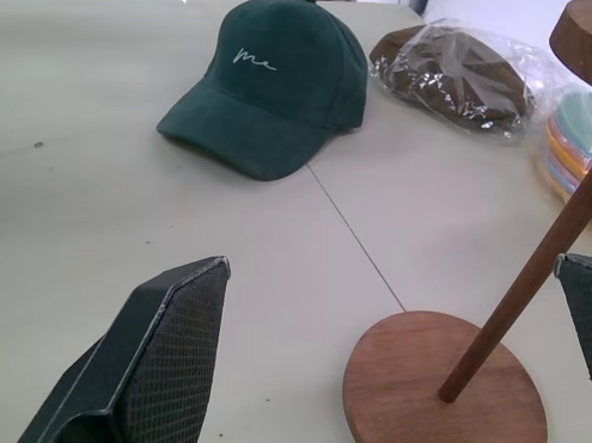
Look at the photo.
Looking at this photo, what's the depth of the point at <325, 197>?
Answer:
473 millimeters.
Between the point at <268, 149> and the point at <153, 289>, which is at greater depth?
Answer:
The point at <268, 149>.
Identify the one closer to the camera: the point at <535, 131> or the point at <232, 88>.
Answer:
The point at <232, 88>.
